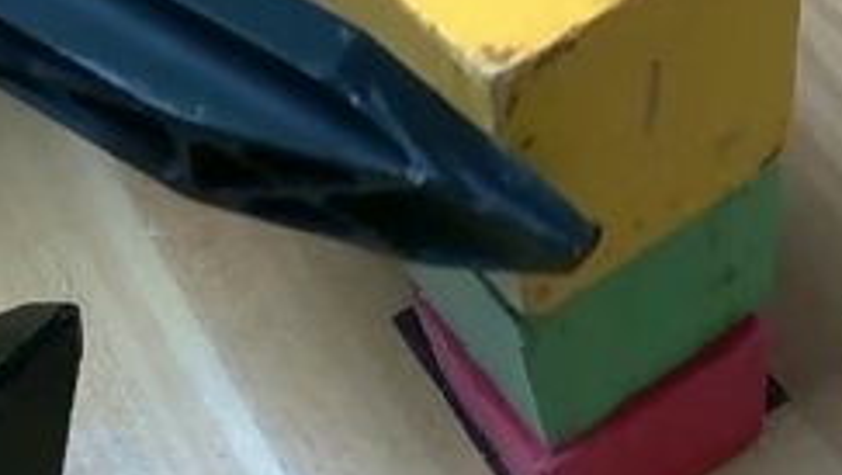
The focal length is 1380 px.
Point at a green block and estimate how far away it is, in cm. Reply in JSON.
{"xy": [566, 362], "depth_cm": 17.9}
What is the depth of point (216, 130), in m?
0.137
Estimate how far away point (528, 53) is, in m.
0.135
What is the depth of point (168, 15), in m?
0.141
